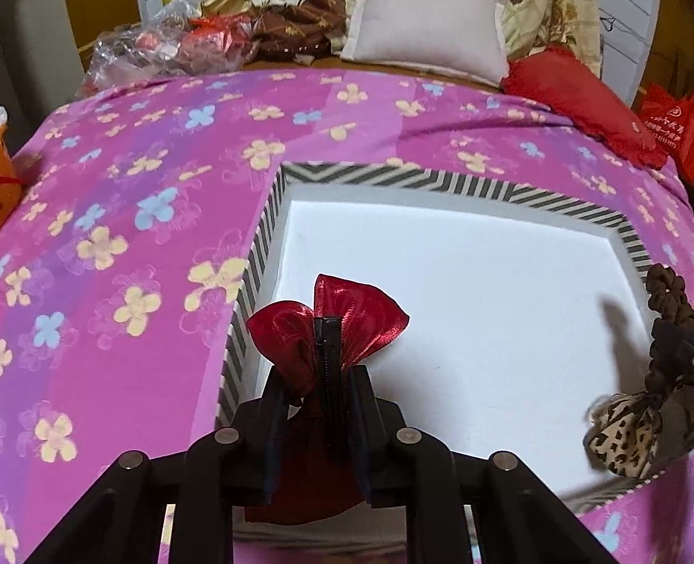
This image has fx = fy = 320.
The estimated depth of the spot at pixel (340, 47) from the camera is 58.6 cm.
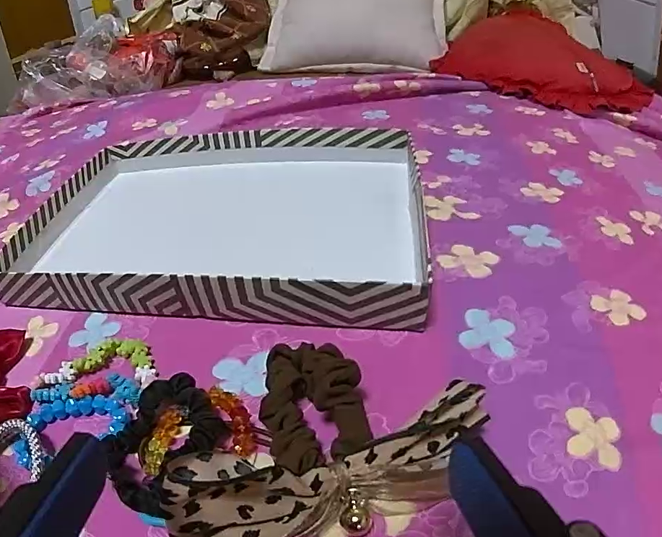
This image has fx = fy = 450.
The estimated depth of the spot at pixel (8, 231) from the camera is 38.4 cm.
